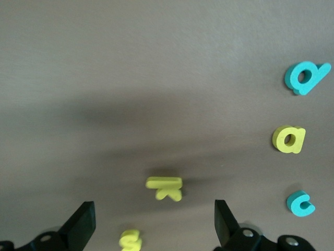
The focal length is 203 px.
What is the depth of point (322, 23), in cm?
16.2
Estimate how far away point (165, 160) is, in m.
0.192
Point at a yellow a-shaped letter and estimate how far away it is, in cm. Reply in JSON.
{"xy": [288, 139], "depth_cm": 18.8}
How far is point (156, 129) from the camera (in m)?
0.184
